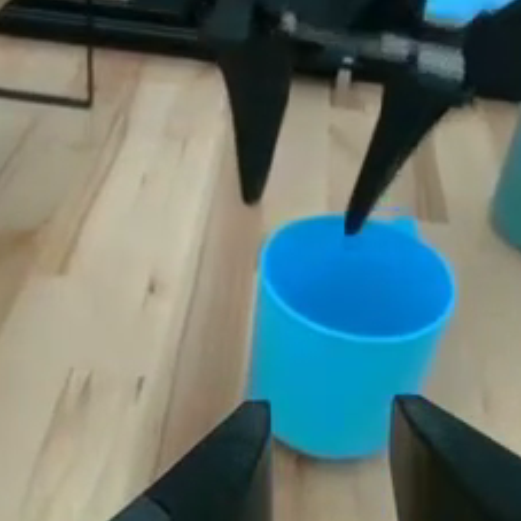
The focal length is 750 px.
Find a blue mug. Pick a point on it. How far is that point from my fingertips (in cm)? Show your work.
Where the fingertips would meet: at (329, 431), depth: about 11.0 cm
Blue mug: at (356, 292), depth: about 37.1 cm
Forward = object depth - fingertip depth = 37.1 - 11.0 = 26.1 cm
Right of the fingertips: about 3.8 cm
Down from the fingertips: about -2.4 cm
Straight-line distance = sqrt(forward^2 + right^2 + down^2) = sqrt(26.1^2 + 3.8^2 + (-2.4)^2) = 26.5 cm
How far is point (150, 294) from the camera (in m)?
0.434
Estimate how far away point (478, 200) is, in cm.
55.3
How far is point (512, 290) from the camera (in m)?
0.477
